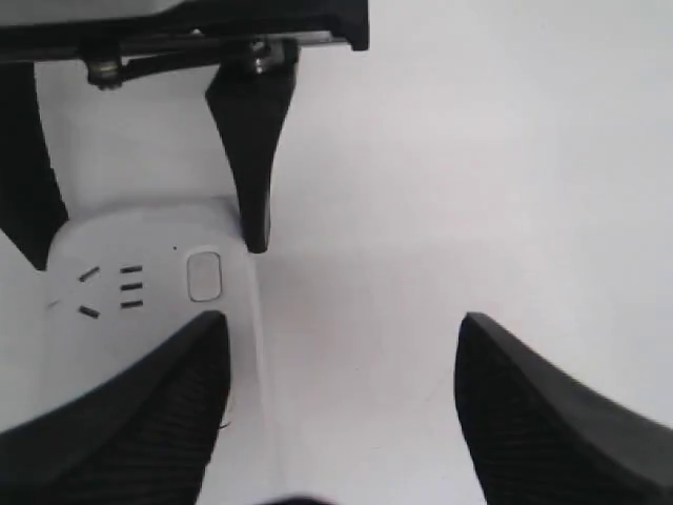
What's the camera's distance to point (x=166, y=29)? 137 mm
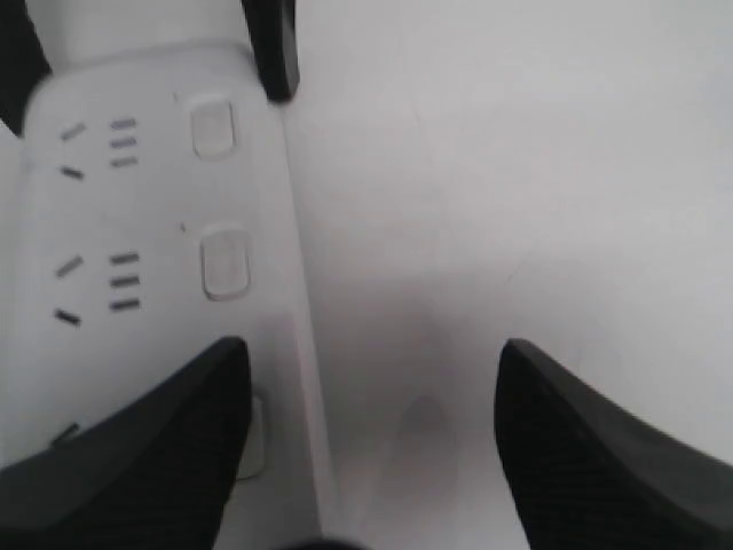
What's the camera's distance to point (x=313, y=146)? 184 mm
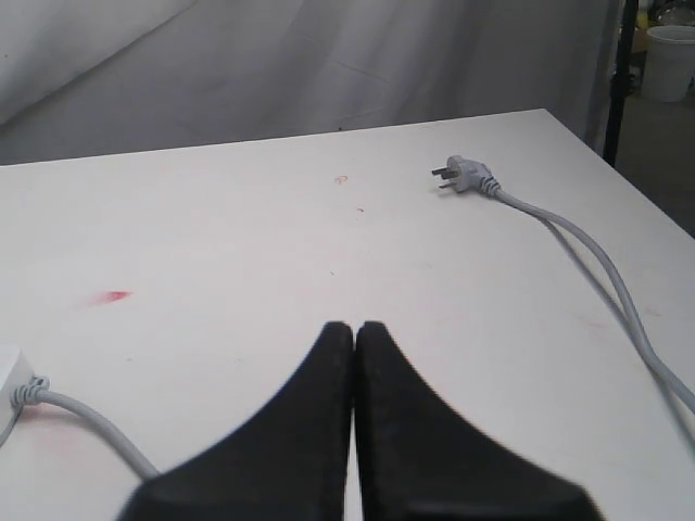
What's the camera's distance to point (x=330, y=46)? 897 mm
